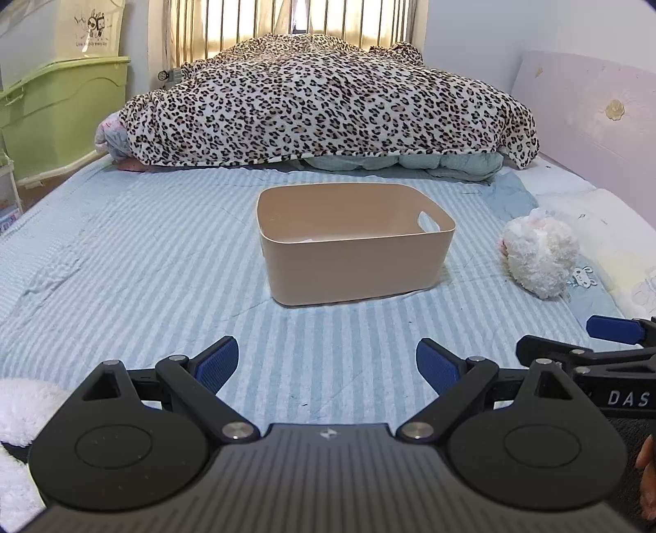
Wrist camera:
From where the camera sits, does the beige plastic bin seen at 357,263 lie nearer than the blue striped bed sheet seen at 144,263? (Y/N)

Y

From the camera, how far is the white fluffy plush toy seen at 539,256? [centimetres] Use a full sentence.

The distance between the lens and the white fluffy plush toy seen at 539,256 is 45.4 cm.

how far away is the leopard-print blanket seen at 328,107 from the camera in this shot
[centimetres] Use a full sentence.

The distance between the lens and the leopard-print blanket seen at 328,107 is 80.0 cm.

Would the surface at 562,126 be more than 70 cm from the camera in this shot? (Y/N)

Y

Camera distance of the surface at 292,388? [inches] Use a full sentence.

From the lens, the surface at 292,388 is about 13.1 in away.

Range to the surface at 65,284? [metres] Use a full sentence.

The surface at 65,284 is at a depth of 0.420 m.

